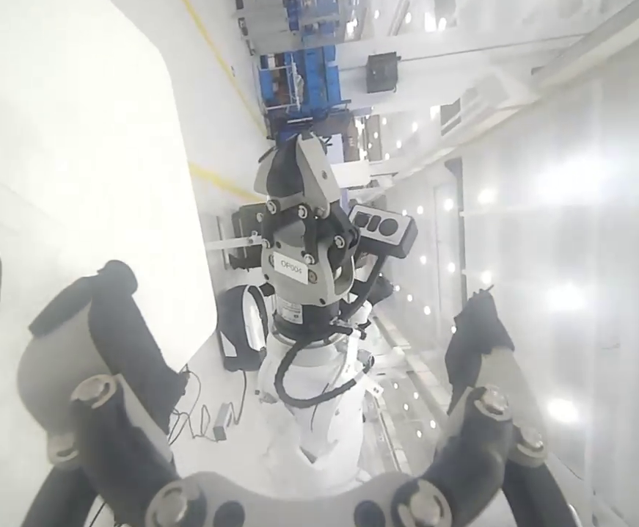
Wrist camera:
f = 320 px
### How far off is the spot at pixel (505, 138) from whoever took this picture?
17.9 feet

### From where the camera is, is the spot at pixel (232, 182) the more distant one compared to the spot at pixel (527, 260)? True or false?
False

### What is the depth separation between the spot at pixel (346, 111) and the spot at pixel (409, 277), the farther of the two?
3.8 feet

### Between the spot at pixel (389, 80) and the spot at pixel (116, 99), which is at greater depth?
The spot at pixel (389, 80)

### distance from the spot at pixel (505, 138) to the spot at pixel (232, 182)?
14.4 feet

### In the actual world, the spot at pixel (409, 277) is how far from the spot at pixel (116, 99)?
23.8 feet

